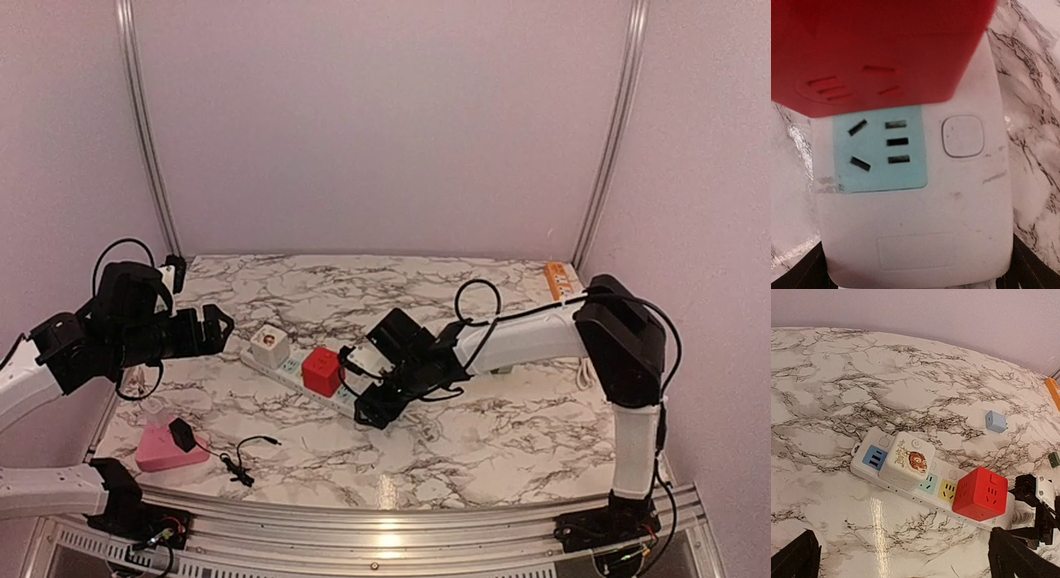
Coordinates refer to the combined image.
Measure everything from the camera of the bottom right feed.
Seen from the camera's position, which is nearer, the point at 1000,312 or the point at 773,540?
the point at 773,540

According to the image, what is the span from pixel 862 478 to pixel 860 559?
12.6 cm

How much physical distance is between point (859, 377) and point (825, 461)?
197 mm

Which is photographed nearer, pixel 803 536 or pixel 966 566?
pixel 803 536

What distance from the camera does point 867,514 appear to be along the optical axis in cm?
28.4

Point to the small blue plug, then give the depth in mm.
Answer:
(996, 421), 442 mm

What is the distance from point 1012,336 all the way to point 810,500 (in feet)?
2.429

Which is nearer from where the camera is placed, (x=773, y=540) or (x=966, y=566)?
(x=773, y=540)

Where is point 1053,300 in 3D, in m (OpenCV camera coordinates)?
(0.457, -0.431, 0.462)

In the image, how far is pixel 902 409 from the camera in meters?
0.403

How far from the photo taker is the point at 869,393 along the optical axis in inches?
15.56

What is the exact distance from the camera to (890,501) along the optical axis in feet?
1.001

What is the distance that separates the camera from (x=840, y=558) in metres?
0.237

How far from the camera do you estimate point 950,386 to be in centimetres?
48.5

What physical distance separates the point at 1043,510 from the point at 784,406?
0.486 meters

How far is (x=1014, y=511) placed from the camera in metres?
0.351

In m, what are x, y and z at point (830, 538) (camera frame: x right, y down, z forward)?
(-0.120, 0.151, 0.247)

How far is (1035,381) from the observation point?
69.0 centimetres
